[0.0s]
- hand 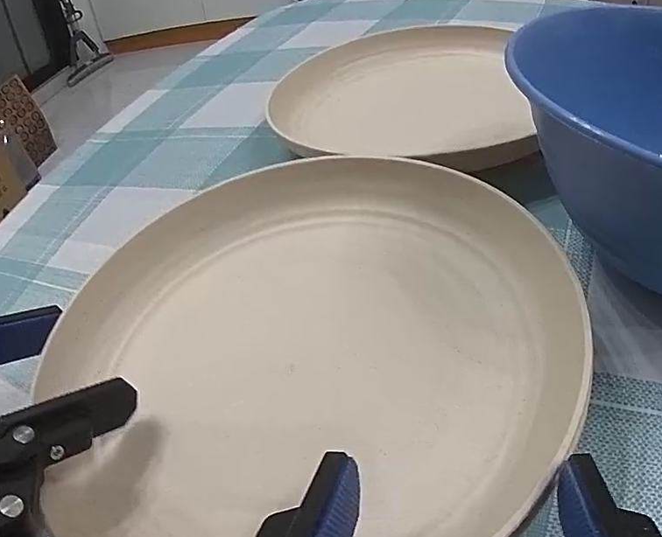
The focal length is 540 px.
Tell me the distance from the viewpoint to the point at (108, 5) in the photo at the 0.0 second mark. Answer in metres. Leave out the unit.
2.325

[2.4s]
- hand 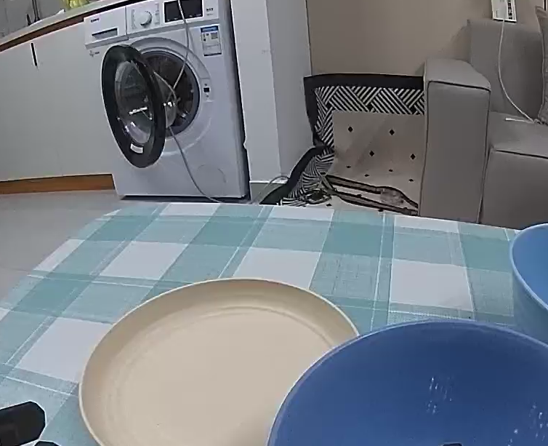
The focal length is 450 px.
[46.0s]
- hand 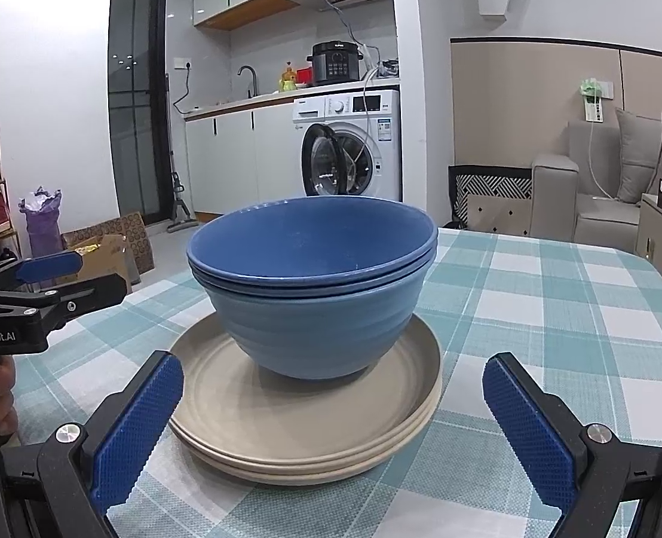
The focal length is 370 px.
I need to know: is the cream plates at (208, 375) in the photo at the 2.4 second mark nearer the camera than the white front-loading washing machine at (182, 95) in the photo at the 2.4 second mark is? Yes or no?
Yes.

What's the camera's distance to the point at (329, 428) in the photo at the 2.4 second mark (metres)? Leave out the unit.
0.184

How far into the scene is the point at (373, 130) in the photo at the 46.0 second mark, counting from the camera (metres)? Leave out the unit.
1.707

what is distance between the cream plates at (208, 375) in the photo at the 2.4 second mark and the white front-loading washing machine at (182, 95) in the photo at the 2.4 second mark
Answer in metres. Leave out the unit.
1.468

